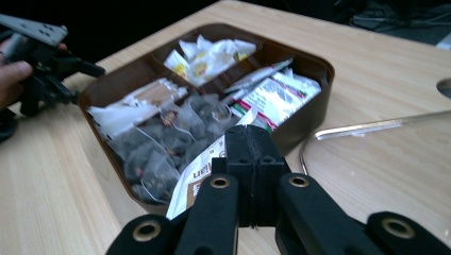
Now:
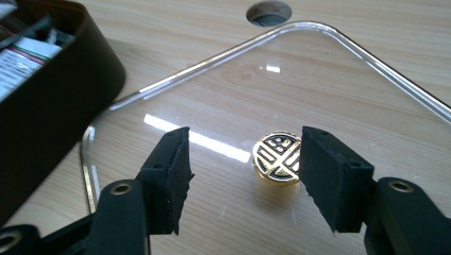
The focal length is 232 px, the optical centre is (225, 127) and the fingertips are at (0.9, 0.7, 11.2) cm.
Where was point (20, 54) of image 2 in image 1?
[277, 83]
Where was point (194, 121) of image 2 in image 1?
[392, 164]
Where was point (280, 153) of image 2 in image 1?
out of view
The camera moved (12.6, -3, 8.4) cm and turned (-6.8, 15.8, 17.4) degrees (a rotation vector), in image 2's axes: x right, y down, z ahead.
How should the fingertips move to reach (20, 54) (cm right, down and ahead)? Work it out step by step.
Same point in image 1: (277, 83)
Lens distortion: small
Without the rotation = (277, 83) rotated by (6.8, -15.8, -17.4) degrees = (194, 51)
Parallax in x = 194 − 20 = 174 px
Pixels from centre = 194 − 225 = -31 px
Depth = (focal length × move right − pixels from centre × move ahead) ÷ parallax = (232 × 12.6 − (-31) × 8.4) ÷ 174 = (2923.2 − (-260.4)) ÷ 174 = 3183.6 ÷ 174 = 18.3 cm
Right of the camera = (x − centre x) × depth ÷ focal length = (20 − 225) × 18.3 ÷ 232 = -16.2 cm
Down from the camera = (y − centre y) × depth ÷ focal length = (54 − 127) × 18.3 ÷ 232 = -5.8 cm
Offset = (right, down, depth) − fingertips = (-16.2, -5.8, 18.3) − (0.9, 0.7, 11.2) = (-17.1, -6.5, 7.1) cm
Is that point where the fingertips would close? no
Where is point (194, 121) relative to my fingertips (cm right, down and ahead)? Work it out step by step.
Same point in image 1: (392, 164)
Lens distortion: small
Without the rotation = (392, 164) rotated by (6.8, -15.8, -17.4) degrees = (309, 98)
Parallax in x = 309 − 194 = 115 px
Pixels from centre = 309 − 225 = 84 px
Depth = (focal length × move right − pixels from centre × move ahead) ÷ parallax = (232 × 12.6 − 84 × 8.4) ÷ 115 = (2923.2 − 705.6) ÷ 115 = 2217.6 ÷ 115 = 19.3 cm
Right of the camera = (x − centre x) × depth ÷ focal length = (194 − 225) × 19.3 ÷ 232 = -2.6 cm
Down from the camera = (y − centre y) × depth ÷ focal length = (121 − 127) × 19.3 ÷ 232 = -0.5 cm
Offset = (right, down, depth) − fingertips = (-2.6, -0.5, 19.3) − (0.9, 0.7, 11.2) = (-3.5, -1.2, 8.1) cm
Is that point where the fingertips would close? no
